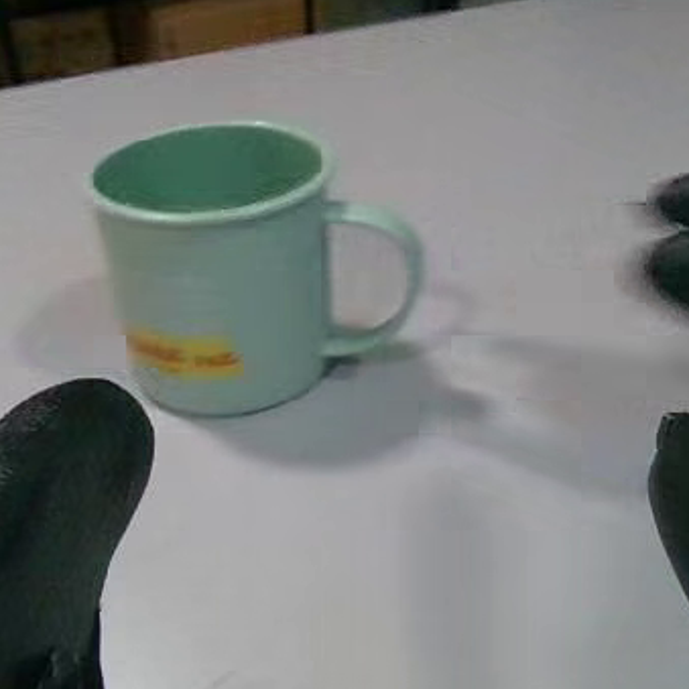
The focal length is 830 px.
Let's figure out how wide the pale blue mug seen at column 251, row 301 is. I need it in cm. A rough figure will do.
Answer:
10cm.
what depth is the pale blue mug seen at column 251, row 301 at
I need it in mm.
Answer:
259mm.
